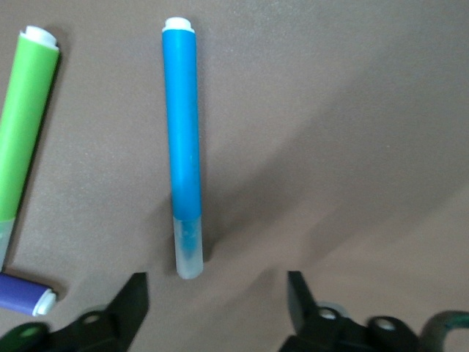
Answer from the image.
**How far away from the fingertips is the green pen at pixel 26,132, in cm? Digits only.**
12.5

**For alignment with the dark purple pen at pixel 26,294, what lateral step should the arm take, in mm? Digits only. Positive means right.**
-105

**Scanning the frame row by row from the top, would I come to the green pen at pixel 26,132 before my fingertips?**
yes

